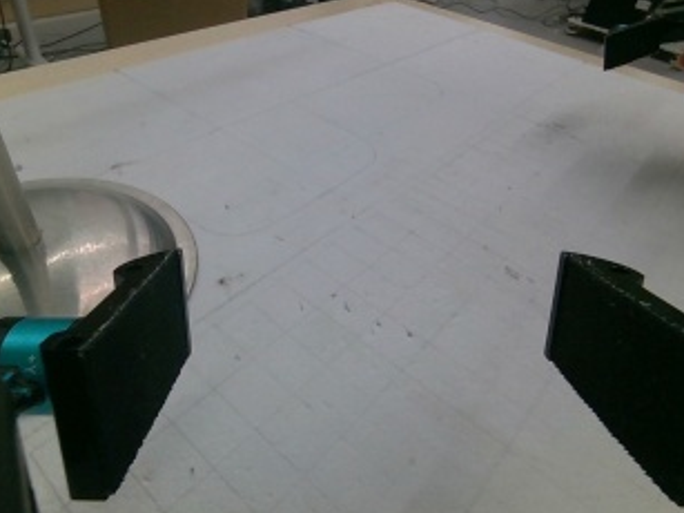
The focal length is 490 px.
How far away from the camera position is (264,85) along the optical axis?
39.5cm

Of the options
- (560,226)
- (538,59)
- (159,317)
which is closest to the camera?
(159,317)

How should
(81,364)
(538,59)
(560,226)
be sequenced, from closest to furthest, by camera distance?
(81,364) < (560,226) < (538,59)

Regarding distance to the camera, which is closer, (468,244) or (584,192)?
(468,244)

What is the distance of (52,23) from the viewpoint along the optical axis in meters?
2.04

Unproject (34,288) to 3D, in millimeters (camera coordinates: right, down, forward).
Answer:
(-133, 14, 203)

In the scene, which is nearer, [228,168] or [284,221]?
[284,221]

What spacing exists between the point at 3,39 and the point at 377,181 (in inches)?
83.12

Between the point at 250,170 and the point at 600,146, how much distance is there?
27.1 cm

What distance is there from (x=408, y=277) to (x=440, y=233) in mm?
44

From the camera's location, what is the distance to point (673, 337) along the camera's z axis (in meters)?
0.07

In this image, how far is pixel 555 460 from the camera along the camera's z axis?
181 mm

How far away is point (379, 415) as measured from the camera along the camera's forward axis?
0.19 metres

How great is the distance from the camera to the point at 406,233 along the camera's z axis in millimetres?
271

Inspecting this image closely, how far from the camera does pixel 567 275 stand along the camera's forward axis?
0.10 m

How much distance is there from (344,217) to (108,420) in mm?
213

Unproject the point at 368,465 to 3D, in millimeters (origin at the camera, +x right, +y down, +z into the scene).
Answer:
(9, 74, 171)

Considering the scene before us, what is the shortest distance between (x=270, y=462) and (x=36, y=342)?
0.364 feet

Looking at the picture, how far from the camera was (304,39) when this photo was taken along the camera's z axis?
19.22 inches

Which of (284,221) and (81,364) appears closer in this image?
(81,364)

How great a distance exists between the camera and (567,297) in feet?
0.31

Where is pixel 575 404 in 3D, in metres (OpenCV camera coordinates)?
(0.095, 0.060, 0.200)

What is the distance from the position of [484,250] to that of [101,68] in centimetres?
33.8
